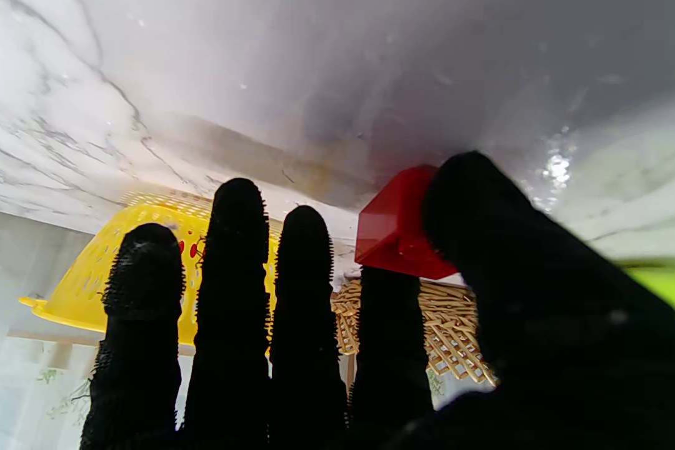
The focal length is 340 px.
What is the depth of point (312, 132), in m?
0.095
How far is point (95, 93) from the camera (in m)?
0.096
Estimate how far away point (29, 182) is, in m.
0.209
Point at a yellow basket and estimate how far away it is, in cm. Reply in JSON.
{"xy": [177, 210], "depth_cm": 19.2}
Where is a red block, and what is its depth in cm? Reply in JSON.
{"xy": [394, 249], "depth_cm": 9.4}
